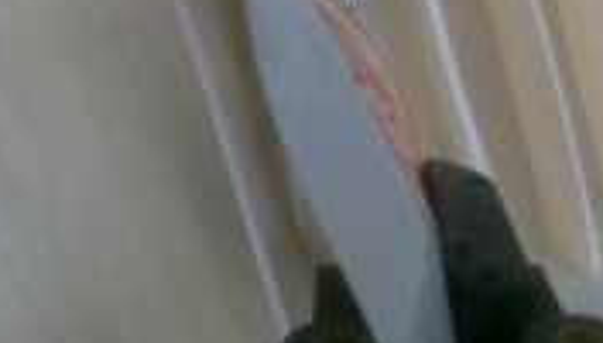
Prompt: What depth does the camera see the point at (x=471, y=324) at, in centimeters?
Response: 7.9

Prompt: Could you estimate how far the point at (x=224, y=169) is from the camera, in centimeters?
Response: 27.7

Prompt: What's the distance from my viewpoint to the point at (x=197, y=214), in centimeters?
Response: 28.0

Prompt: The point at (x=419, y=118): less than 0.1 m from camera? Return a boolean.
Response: false

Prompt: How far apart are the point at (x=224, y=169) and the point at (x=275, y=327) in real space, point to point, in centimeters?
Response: 6.4

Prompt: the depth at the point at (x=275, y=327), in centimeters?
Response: 28.6

